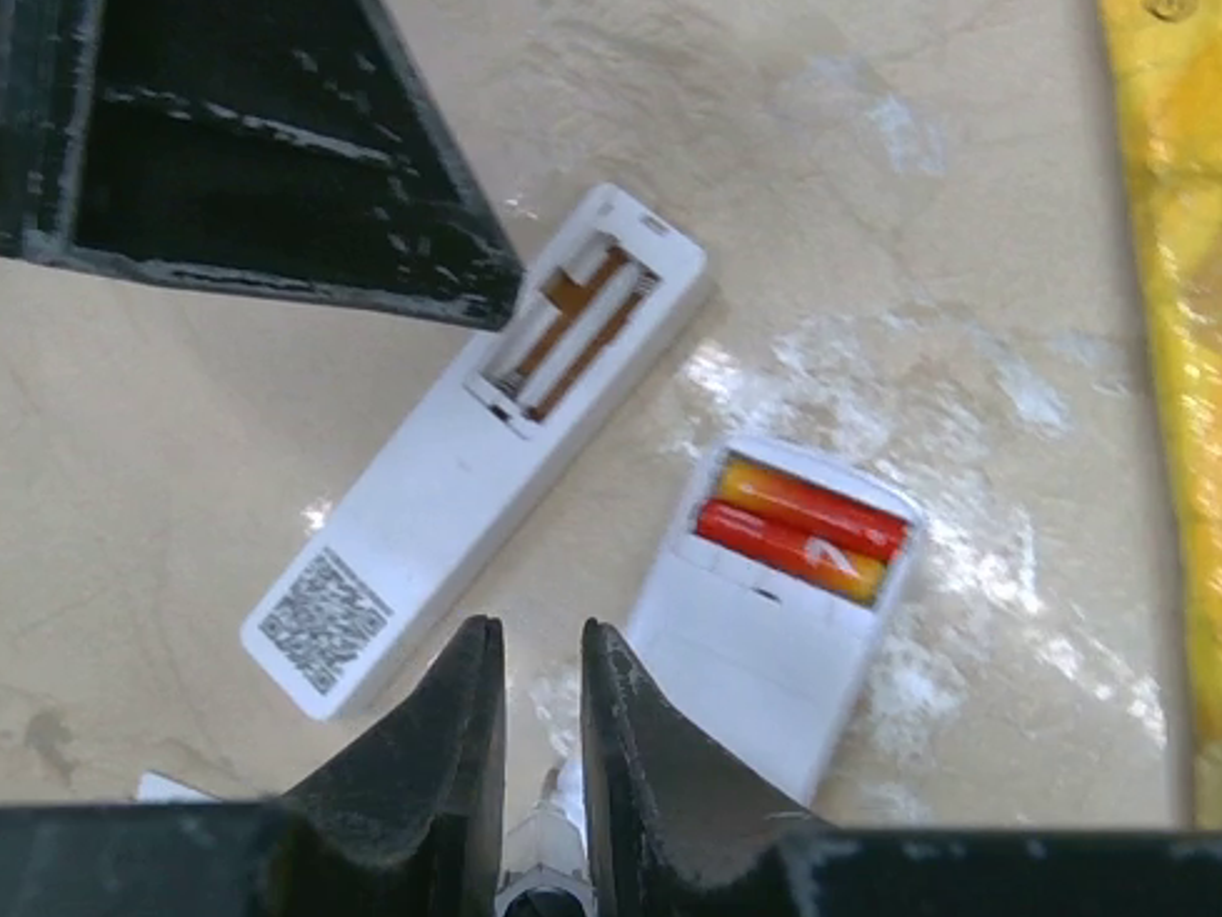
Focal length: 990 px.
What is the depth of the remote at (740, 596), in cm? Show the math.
True span ≈ 5.3 cm
Edges: (654, 558), (873, 656)
Apparent span = √((873 - 654)² + (656 - 558)²) = 240 px
Depth = focal length × true span / apparent span = 990 × 5.3 / 240 = 21.9 cm
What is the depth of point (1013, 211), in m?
0.230
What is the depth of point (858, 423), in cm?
23.6
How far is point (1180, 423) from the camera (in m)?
0.203
